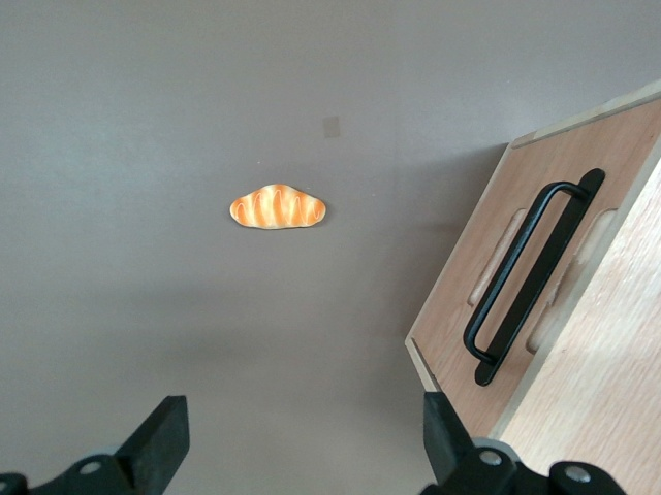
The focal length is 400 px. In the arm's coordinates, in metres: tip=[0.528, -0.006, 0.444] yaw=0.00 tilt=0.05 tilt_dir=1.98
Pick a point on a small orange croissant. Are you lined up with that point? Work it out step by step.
Small orange croissant: pixel (274, 206)
Where the gripper would land: (330, 253)
Error right in the picture ≈ -0.076 m
Error up in the picture ≈ 0.071 m
Picture right, in the arm's axes = (cos(yaw), sin(yaw)) = (cos(0.00), sin(0.00)) = (1.000, 0.000)
Picture up, in the arm's axes = (-sin(yaw), cos(yaw)) = (0.000, 1.000)
Move = error right × picture right + error up × picture up = -0.076 × (1.000, 0.000) + 0.071 × (0.000, 1.000) = (-0.076, 0.071) m
Target = tip + move = (0.528, -0.006) + (-0.076, 0.071) = (0.452, 0.065) m
Distance to move = √((-0.076)² + 0.071²) = 0.104 m
Lined up (within 0.02 m)? 0.104 ≥ 0.02, so no
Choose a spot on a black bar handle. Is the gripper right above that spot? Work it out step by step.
Black bar handle: pixel (581, 191)
Where the gripper would land: (330, 253)
Error right in the picture ≈ 0.213 m
Error up in the picture ≈ 0.080 m
Picture right, in the arm's axes = (cos(yaw), sin(yaw)) = (cos(0.00), sin(0.00)) = (1.000, 0.000)
Picture up, in the arm's axes = (-sin(yaw), cos(yaw)) = (0.000, 1.000)
Move = error right × picture right + error up × picture up = 0.213 × (1.000, 0.000) + 0.080 × (0.000, 1.000) = (0.213, 0.080) m
Target = tip + move = (0.528, -0.006) + (0.213, 0.080) = (0.741, 0.074) m
Distance to move = √(0.213² + 0.080²) = 0.228 m
Lined up (within 0.02 m)? 0.228 ≥ 0.02, so no
